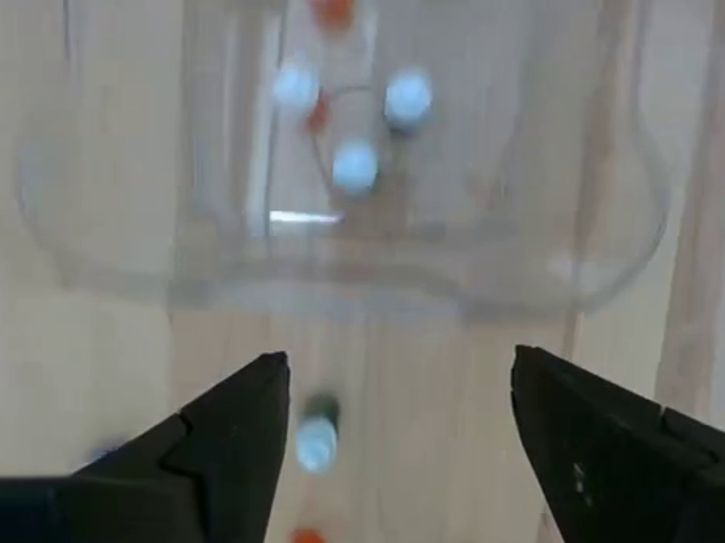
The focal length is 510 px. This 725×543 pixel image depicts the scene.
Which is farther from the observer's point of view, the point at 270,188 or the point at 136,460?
the point at 270,188

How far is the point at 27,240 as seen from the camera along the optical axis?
0.769 ft

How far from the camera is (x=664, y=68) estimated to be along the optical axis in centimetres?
22.2

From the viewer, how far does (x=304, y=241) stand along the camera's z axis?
233mm

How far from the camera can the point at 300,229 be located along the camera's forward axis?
23.2 cm

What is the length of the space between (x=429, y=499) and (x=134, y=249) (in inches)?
7.31

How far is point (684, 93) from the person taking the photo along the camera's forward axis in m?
0.223

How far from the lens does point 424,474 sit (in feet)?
0.814

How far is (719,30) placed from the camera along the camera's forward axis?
22.0 cm

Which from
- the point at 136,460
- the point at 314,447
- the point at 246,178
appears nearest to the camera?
the point at 136,460

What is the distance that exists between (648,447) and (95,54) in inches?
9.89

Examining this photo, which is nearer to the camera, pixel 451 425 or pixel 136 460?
pixel 136 460

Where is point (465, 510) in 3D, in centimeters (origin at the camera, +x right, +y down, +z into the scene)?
(5.0, 11.8, 25.0)

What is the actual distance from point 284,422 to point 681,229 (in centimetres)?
21.2

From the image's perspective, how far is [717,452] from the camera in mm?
62

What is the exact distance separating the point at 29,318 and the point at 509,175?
236 mm

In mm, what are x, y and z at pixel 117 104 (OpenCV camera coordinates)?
(-110, -75, 225)

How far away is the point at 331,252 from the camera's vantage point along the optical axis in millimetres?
233

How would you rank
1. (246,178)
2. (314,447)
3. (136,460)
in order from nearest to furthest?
(136,460) < (314,447) < (246,178)

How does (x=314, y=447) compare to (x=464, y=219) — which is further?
(x=464, y=219)

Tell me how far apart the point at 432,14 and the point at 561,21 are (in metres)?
0.055

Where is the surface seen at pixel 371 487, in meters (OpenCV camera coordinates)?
(0.004, 0.106, 0.249)

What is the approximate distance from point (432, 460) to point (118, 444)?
15.5 centimetres
